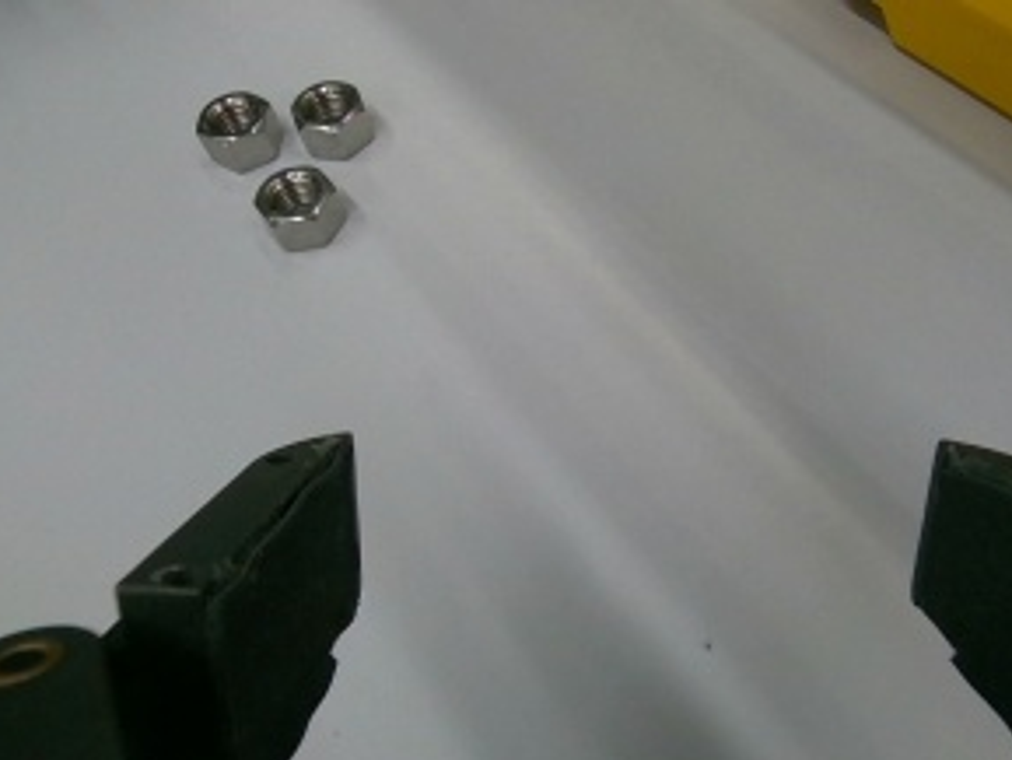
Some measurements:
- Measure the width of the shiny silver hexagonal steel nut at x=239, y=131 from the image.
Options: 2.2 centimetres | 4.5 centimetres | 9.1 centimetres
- 2.2 centimetres
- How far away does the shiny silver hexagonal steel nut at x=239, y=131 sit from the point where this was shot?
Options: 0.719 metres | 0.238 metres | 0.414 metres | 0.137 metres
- 0.238 metres
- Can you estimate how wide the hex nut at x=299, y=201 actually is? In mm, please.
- 26 millimetres
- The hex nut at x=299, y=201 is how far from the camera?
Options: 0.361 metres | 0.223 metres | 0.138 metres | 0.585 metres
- 0.223 metres
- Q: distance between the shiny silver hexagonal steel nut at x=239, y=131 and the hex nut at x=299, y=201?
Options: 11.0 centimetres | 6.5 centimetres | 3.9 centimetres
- 3.9 centimetres
